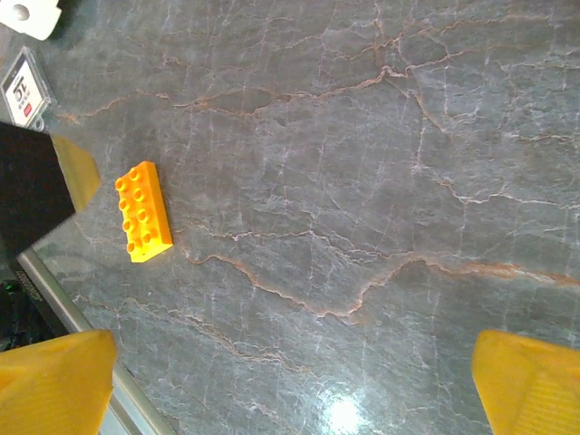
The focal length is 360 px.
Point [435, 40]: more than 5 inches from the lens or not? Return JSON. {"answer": true}
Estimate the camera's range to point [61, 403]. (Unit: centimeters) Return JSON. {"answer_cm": 7.3}
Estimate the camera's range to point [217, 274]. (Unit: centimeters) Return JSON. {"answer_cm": 21.4}
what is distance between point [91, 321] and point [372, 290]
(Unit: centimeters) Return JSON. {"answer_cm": 22.0}
